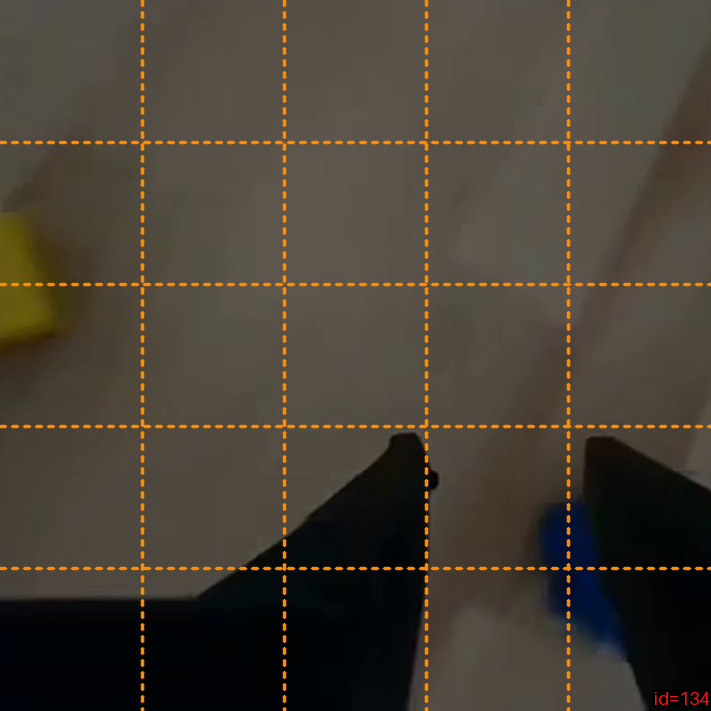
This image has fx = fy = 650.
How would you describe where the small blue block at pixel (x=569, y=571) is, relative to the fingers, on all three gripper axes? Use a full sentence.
The displacement from the fingertips to the small blue block at pixel (x=569, y=571) in the end-effector frame is 2.0 centimetres to the right, 5.5 centimetres down and 4.3 centimetres forward.
